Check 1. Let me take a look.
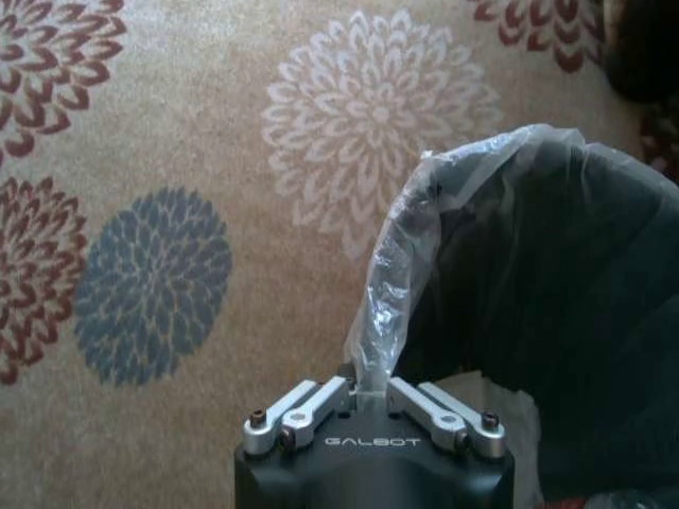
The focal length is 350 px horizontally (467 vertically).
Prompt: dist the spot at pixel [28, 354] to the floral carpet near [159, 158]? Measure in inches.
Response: That's roughly 12.5 inches.

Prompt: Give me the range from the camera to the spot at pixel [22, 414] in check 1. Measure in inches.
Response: I'd estimate 20.3 inches.

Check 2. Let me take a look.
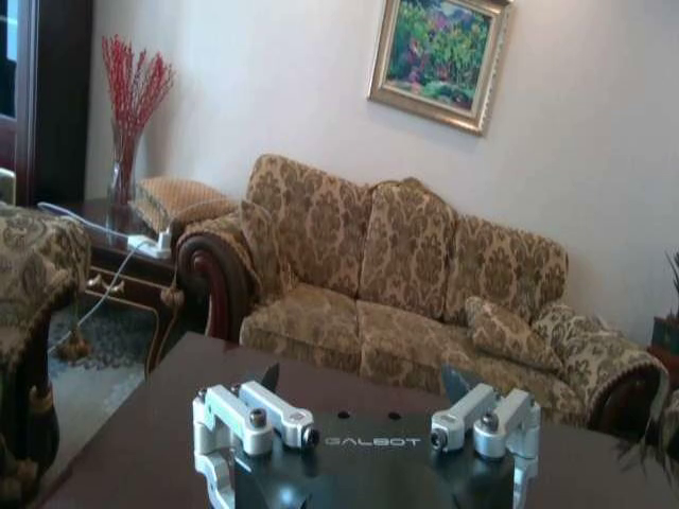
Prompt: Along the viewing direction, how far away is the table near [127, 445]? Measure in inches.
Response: 25.8 inches or so.

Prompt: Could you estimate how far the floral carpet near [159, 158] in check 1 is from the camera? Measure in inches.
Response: Close to 25.6 inches.

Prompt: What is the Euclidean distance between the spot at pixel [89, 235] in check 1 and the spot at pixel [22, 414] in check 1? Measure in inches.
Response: 8.9 inches or so.

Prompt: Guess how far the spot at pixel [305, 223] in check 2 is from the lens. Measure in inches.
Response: Approximately 80.6 inches.

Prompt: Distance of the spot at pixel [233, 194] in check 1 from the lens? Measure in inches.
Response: About 24.7 inches.

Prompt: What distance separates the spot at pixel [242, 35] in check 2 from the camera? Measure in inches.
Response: I'd say 86.8 inches.

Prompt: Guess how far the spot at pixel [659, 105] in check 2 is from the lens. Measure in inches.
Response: Maybe 90.8 inches.

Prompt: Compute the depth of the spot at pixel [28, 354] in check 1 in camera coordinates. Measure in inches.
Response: I'd estimate 21.4 inches.

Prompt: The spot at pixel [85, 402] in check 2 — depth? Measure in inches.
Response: The camera is 58.7 inches from the spot at pixel [85, 402] in check 2.

